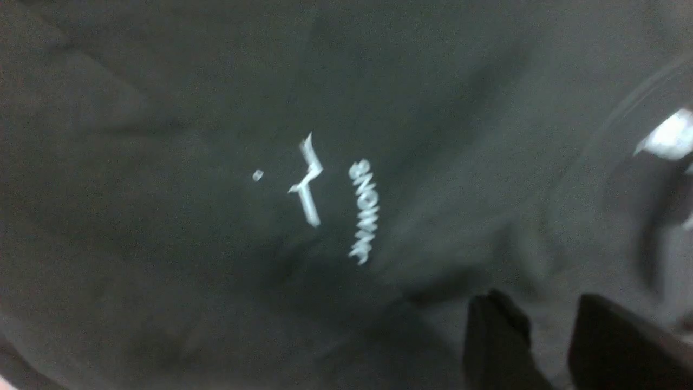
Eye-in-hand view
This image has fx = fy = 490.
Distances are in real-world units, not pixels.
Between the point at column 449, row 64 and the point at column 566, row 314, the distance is one hundred thirty-eight millimetres.
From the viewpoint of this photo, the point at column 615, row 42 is two hundred thirty millimetres away.
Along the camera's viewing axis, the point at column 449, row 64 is two hundred thirty-nine millimetres out.
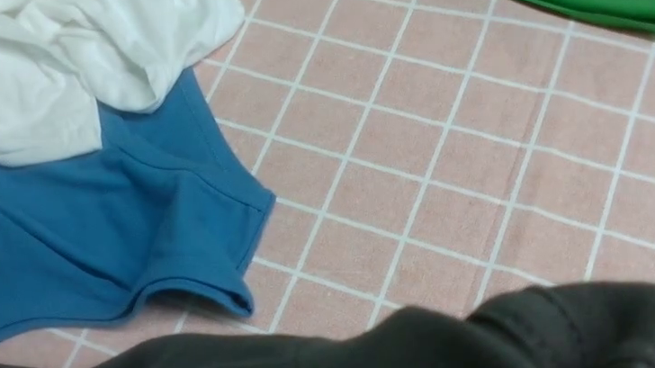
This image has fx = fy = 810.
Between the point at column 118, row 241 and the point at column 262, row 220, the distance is eighty-two millimetres.
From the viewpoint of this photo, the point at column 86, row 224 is four hundred fifty-eight millimetres away.
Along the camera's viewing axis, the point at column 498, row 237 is four hundred forty-seven millimetres out.
